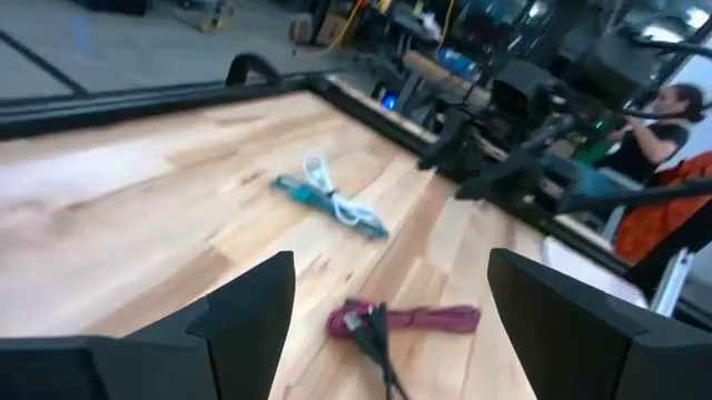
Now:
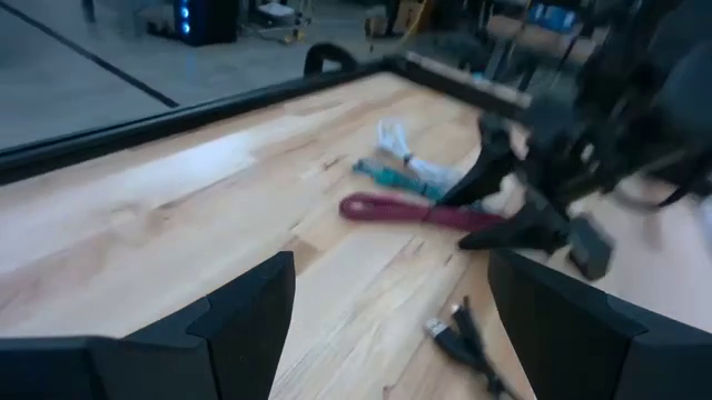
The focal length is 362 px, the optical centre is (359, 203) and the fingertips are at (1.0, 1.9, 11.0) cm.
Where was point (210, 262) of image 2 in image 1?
[123, 268]
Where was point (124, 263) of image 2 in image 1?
[26, 265]
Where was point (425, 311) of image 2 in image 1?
[327, 319]
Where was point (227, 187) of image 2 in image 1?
[142, 192]
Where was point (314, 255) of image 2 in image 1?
[227, 266]
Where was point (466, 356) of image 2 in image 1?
[374, 351]
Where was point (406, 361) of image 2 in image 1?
[307, 362]
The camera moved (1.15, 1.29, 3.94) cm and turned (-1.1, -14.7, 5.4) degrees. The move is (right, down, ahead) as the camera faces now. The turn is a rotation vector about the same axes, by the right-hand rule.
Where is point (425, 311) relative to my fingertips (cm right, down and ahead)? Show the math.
In image 1: (327, 319)
Lens distortion: small
Corrected for the turn = (327, 319) rotated by (1.1, 14.7, -5.4) degrees = (431, 311)
Parallax in x = 431 - 425 = 6 px, too small to triangulate
Depth ≈ 26.6 cm
Right of the camera = (x - centre x) × depth / focal length = (425 - 359) × 26.6 / 362 = 4.8 cm
Down from the camera = (y - centre y) × depth / focal length = (311 - 203) × 26.6 / 362 = 7.9 cm
From the fingertips = (right, down, depth) - fingertips = (4.8, 7.9, 26.6) - (1.0, 1.9, 11.0) = (3.8, 6.0, 15.6) cm
Would the fingertips close on that exact spot? no
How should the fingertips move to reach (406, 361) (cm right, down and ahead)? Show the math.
In image 1: (307, 362)
Lens distortion: small
Corrected for the turn = (307, 362) rotated by (1.1, 14.7, -5.4) degrees = (415, 354)
Parallax in x = 415 - 406 = 9 px, too small to triangulate
Depth ≈ 23.0 cm
Right of the camera = (x - centre x) × depth / focal length = (406 - 359) × 23.0 / 362 = 3.0 cm
Down from the camera = (y - centre y) × depth / focal length = (361 - 203) × 23.0 / 362 = 10.0 cm
From the fingertips = (right, down, depth) - fingertips = (3.0, 10.0, 23.0) - (1.0, 1.9, 11.0) = (2.0, 8.1, 12.0) cm
Would the fingertips close on that exact spot? no
